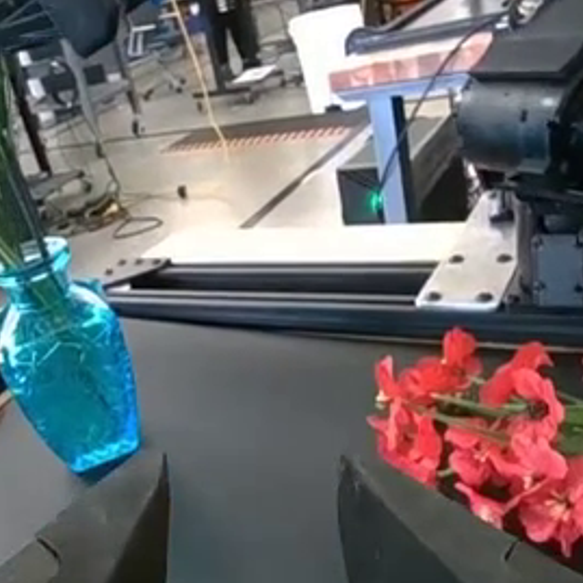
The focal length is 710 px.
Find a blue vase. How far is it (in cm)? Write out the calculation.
Pixel: (59, 341)
Opposite edges: (28, 250), (99, 464)
Apparent span = sqrt((99 - 28)**2 + (464 - 250)**2) = 225 px
True span ~ 12.7 cm
Depth = focal length * true span / apparent span = 710 * 12.7 / 225 = 40.1 cm
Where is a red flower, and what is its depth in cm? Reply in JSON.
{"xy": [566, 508], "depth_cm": 25.3}
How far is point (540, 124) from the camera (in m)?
0.330
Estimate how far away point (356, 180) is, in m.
1.960
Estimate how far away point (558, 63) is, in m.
0.328
